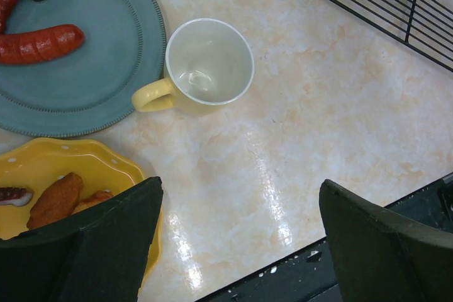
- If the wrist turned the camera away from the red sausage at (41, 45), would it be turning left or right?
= right
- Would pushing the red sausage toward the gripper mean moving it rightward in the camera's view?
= yes
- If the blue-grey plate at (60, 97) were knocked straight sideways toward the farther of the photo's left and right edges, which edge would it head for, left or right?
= right
